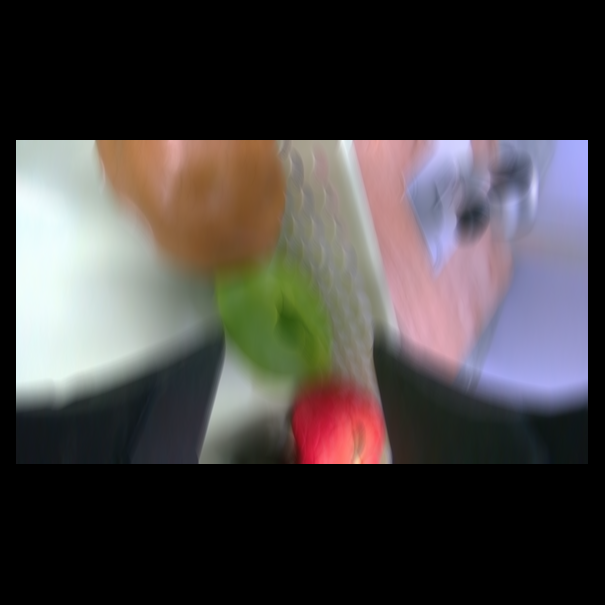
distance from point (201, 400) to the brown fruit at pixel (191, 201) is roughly 3.0 inches
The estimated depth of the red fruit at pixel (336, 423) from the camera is 7.4 inches.
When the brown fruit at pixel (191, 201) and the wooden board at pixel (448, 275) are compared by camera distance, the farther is the wooden board.
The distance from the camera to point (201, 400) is 4.6 inches.
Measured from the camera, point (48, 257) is 4.9 inches away.
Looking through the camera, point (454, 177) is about 10.2 inches away.
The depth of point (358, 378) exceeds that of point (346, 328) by 1.1 inches.
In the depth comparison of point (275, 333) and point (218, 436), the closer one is point (275, 333).
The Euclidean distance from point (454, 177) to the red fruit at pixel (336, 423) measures 9.1 inches.
